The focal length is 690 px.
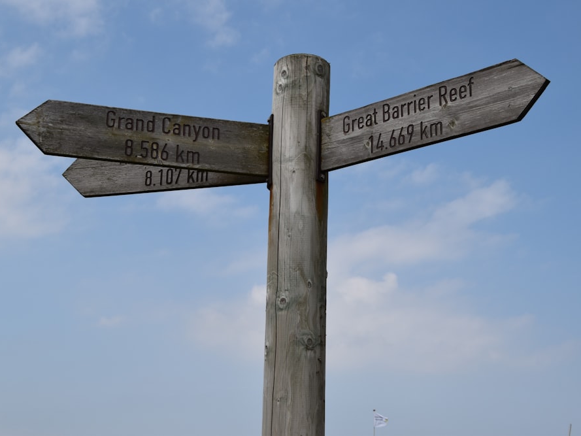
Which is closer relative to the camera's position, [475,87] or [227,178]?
[475,87]

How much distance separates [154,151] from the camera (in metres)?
3.71

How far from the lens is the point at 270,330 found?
3.58 m

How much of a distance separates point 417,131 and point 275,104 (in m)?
0.84

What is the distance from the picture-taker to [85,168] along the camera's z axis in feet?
14.5

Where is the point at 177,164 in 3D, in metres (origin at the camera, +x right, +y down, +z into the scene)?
(-0.61, -0.29, 3.73)

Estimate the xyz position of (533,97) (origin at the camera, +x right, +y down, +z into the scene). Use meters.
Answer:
(1.13, -0.56, 3.22)

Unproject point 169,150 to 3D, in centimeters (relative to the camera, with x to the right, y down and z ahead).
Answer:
(-65, -37, 373)

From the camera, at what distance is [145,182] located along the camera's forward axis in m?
4.24

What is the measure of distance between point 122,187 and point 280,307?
139cm

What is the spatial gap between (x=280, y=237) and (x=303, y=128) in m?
0.61

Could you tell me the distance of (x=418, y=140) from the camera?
351cm

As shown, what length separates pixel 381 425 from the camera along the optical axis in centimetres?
2174

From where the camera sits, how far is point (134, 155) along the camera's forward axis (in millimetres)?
3686

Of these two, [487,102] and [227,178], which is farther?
[227,178]

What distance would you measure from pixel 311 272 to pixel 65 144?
1.45 meters

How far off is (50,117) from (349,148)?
1.59 m

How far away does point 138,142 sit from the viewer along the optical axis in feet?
12.2

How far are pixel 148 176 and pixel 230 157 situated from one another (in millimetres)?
694

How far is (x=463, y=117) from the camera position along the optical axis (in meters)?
3.43
